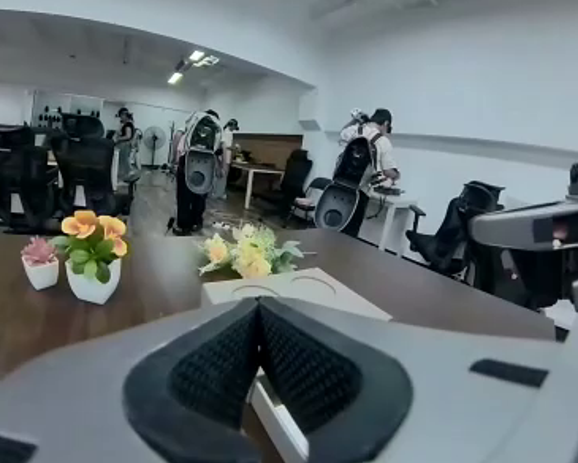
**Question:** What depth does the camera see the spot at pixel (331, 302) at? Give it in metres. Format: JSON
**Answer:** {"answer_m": 0.39}

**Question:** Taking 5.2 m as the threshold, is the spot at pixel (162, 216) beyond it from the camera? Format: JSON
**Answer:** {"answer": false}

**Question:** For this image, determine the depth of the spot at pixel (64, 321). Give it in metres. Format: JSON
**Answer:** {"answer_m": 0.25}

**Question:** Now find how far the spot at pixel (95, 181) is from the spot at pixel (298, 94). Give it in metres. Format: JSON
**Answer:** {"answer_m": 3.32}

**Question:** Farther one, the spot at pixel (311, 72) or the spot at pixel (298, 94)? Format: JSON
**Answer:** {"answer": "spot at pixel (298, 94)"}

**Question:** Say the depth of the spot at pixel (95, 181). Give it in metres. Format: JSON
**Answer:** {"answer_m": 1.31}

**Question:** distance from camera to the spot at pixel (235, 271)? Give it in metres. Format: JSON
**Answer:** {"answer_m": 0.51}

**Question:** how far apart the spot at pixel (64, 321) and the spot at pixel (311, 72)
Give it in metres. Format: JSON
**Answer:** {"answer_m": 3.60}

